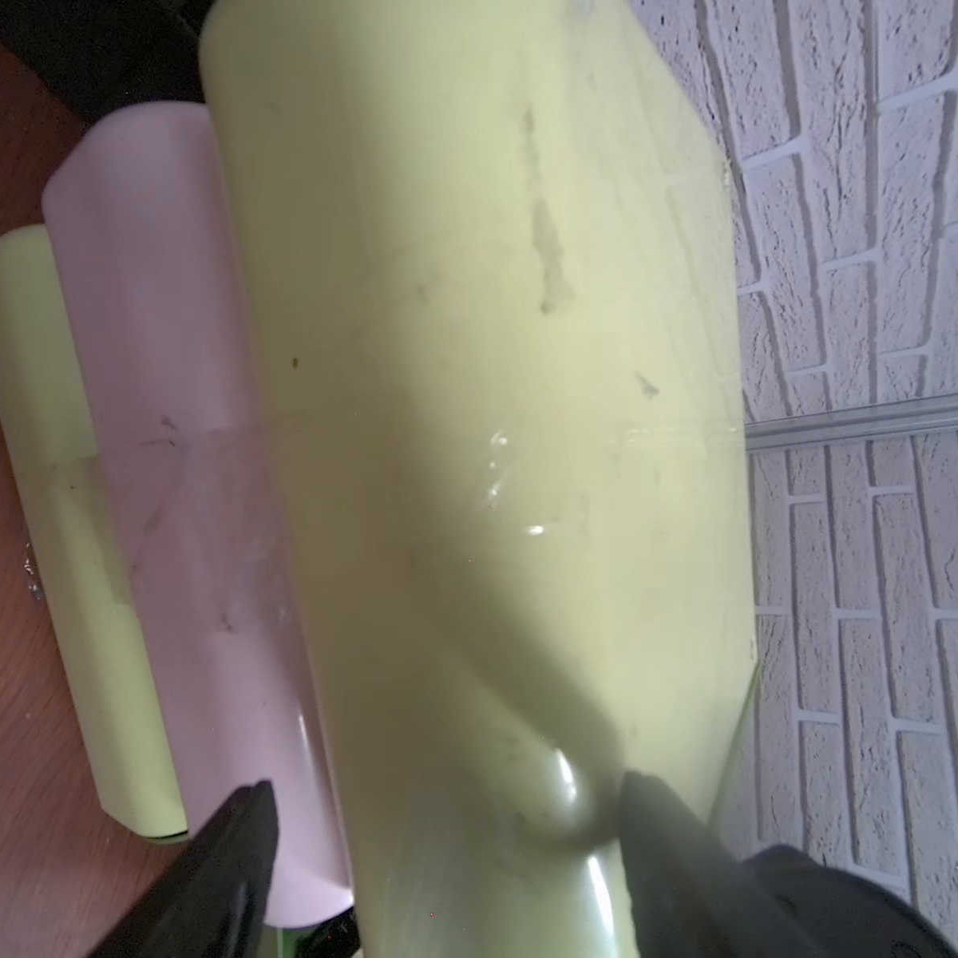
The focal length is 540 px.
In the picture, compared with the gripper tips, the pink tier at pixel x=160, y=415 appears higher.
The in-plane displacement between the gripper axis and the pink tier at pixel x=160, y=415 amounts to 68 mm left and 45 mm up.
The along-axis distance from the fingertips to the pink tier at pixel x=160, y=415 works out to 56 mm.
